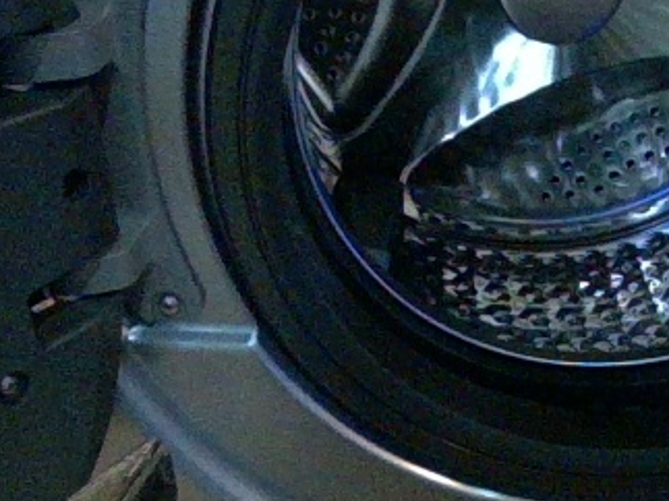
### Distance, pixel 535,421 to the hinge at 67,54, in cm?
It's about 27.6 centimetres.

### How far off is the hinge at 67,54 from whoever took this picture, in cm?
Roughly 28.8 centimetres from the viewpoint.

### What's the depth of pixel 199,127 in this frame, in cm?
Approximately 32.7 centimetres.

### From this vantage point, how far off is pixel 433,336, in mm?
About 453 millimetres.

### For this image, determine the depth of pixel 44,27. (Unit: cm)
28.7 centimetres.

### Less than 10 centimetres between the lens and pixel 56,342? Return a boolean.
False

